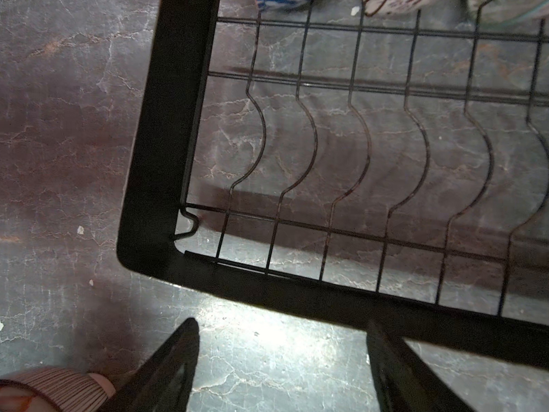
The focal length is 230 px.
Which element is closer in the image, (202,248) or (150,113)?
(150,113)

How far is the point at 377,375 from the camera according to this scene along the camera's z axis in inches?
3.22

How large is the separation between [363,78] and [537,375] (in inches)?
8.82

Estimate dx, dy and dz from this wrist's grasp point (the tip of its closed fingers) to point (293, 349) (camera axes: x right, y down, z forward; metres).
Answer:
(0.013, 0.054, 0.083)

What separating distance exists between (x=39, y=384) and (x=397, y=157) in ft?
0.90

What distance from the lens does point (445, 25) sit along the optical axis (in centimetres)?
16.0

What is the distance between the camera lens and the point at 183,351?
3.24 inches

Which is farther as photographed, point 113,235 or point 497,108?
point 113,235

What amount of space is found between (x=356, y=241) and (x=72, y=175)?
0.25 metres

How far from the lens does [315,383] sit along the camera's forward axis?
0.18 metres

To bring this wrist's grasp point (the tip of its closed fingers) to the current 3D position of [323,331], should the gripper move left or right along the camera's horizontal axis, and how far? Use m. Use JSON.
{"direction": "right", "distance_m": 0.036}

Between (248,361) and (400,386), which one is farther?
(248,361)

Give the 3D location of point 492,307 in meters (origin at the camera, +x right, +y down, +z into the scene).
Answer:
(0.149, 0.065, 0.156)

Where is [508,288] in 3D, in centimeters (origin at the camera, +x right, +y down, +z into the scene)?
(15.9, 5.3, 15.4)

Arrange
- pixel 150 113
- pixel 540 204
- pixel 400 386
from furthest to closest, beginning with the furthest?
pixel 540 204 → pixel 150 113 → pixel 400 386

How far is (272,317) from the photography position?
0.18 m

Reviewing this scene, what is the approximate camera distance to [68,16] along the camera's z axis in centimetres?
21.5

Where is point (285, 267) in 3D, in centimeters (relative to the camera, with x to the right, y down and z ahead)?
(0.9, 4.4, 17.9)

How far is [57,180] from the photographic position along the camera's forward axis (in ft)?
0.70

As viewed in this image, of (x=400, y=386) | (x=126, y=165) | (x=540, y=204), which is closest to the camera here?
(x=400, y=386)

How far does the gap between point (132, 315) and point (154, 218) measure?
10.7cm

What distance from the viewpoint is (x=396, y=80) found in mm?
165

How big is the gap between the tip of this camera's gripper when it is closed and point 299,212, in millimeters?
95

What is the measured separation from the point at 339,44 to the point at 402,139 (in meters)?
0.08

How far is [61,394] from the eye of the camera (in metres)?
0.15

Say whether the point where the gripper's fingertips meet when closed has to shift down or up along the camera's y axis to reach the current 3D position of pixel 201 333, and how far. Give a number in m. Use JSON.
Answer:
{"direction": "down", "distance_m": 0.047}

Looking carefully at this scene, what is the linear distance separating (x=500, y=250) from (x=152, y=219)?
0.754ft
